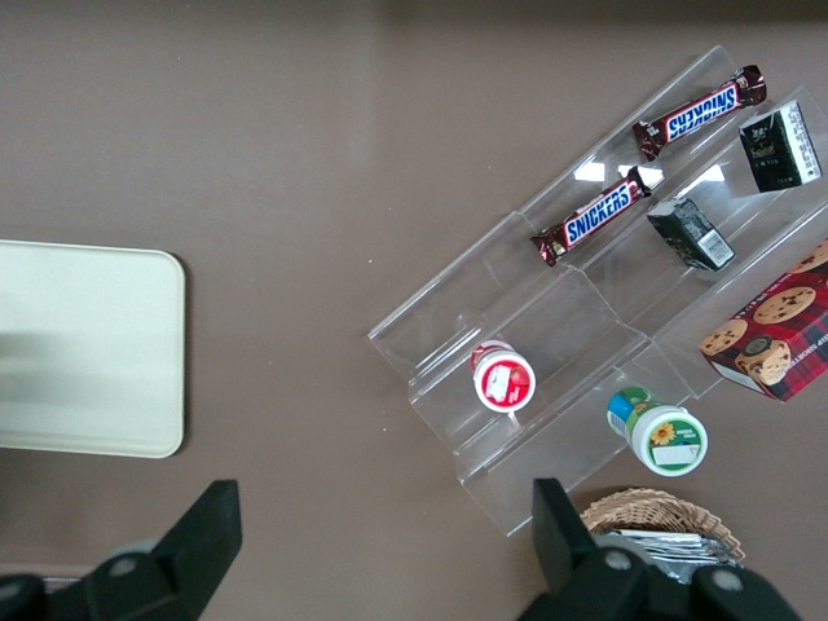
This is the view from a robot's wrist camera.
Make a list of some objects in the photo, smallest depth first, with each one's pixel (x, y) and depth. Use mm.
white cup with green label: [669, 440]; 377 mm
white cup with red lid: [505, 382]; 414 mm
chocolate candy bar: [681, 223]; 482 mm
chocolate candy bar: [558, 239]; 524 mm
wicker basket: [634, 509]; 594 mm
clear plastic organizer: [620, 311]; 598 mm

